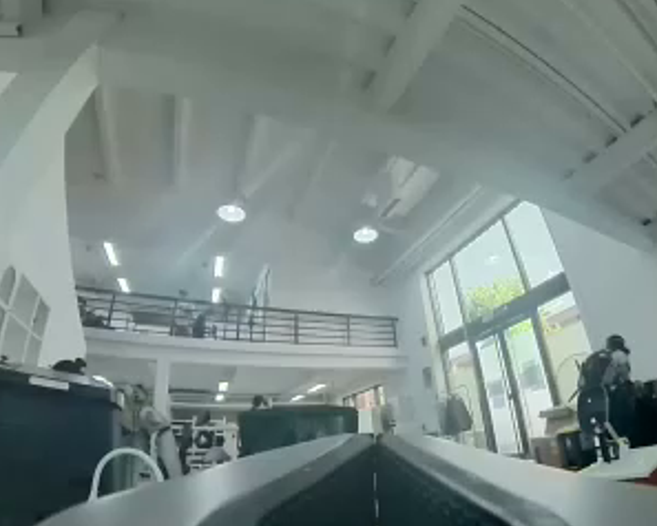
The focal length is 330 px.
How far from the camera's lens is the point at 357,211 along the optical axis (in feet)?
23.976

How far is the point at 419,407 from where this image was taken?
691.7 cm

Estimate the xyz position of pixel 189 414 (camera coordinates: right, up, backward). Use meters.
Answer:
(-2.992, -3.137, -6.561)

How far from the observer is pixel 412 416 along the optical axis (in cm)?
688.0

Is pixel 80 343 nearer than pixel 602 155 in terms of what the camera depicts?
No

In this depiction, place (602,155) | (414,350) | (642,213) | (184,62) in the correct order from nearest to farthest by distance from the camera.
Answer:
(184,62), (602,155), (642,213), (414,350)

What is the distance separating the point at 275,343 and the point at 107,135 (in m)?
4.993

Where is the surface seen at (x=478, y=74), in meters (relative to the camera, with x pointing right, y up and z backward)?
(0.846, 1.126, -1.676)

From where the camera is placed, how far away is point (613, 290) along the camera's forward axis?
3.463 meters

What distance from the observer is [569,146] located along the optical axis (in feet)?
6.978

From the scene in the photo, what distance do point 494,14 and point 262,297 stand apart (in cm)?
668.8

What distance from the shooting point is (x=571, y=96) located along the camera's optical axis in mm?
1724

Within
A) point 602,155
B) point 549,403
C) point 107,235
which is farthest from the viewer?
point 107,235

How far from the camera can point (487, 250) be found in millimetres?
6212

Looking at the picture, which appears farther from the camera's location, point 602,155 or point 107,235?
point 107,235

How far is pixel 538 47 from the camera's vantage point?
148.0 cm

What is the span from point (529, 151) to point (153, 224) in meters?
6.854

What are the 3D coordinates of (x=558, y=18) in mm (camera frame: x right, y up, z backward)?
(1188, 1357, -1307)

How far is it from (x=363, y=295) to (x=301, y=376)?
2.433 metres

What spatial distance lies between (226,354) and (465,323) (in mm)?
4851

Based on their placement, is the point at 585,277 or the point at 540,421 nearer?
the point at 585,277

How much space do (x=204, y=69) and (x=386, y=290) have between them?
293.03 inches

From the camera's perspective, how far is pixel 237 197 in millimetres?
6740
